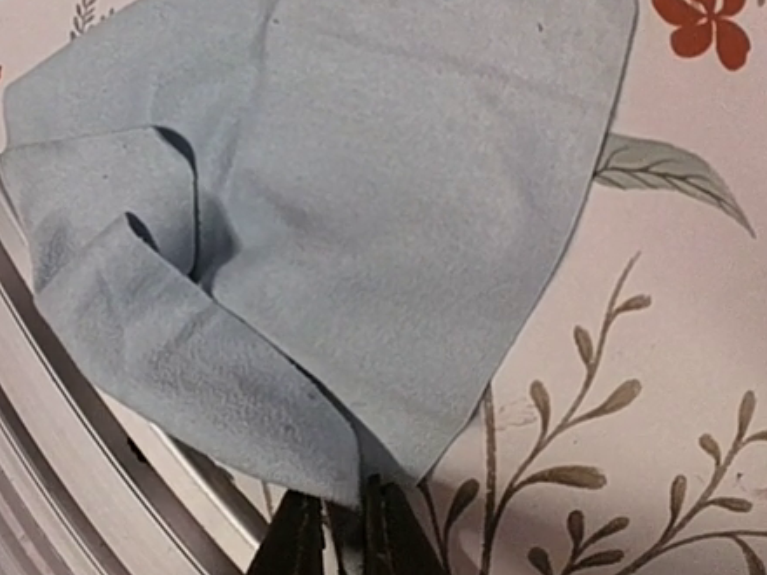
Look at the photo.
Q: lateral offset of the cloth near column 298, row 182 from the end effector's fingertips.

7 mm left

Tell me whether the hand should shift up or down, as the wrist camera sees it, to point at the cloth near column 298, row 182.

up

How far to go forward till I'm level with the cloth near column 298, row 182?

33 mm

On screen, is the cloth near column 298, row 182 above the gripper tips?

yes

